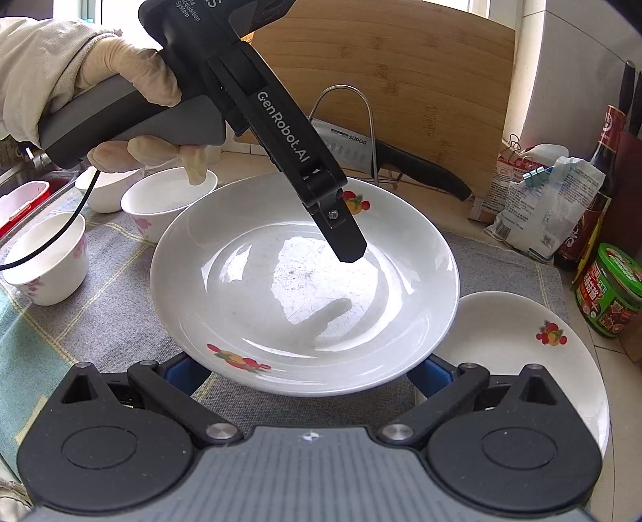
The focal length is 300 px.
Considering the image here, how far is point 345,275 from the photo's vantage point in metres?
0.17

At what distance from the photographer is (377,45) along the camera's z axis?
28.5cm

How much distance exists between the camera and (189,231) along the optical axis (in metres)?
0.16

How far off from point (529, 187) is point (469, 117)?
0.376ft

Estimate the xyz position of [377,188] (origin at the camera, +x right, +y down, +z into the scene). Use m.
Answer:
(0.046, -0.059, 0.196)

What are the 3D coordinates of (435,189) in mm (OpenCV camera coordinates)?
(197, -134, 430)

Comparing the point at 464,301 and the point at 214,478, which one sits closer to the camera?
the point at 214,478

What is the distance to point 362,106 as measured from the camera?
1.048 feet

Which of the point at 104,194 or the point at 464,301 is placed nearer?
the point at 464,301

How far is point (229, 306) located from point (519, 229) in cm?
35.7

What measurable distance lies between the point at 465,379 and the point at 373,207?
5.64 inches

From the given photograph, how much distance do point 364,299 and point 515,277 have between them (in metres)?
0.24

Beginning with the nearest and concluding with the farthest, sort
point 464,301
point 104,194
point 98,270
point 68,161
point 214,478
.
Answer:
point 214,478 < point 68,161 < point 464,301 < point 98,270 < point 104,194

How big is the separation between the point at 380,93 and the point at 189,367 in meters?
0.35

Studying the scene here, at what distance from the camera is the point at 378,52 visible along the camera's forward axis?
28.9 centimetres

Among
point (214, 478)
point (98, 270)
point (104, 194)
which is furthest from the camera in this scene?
point (104, 194)

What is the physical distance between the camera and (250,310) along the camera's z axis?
151mm

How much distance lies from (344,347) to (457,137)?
30.5 cm

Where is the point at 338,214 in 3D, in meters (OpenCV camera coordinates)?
(0.013, -0.029, 0.142)

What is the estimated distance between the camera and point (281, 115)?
10.2cm

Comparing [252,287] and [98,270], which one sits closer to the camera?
[252,287]

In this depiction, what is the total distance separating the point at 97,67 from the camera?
101mm

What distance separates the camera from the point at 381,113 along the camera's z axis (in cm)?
31.9
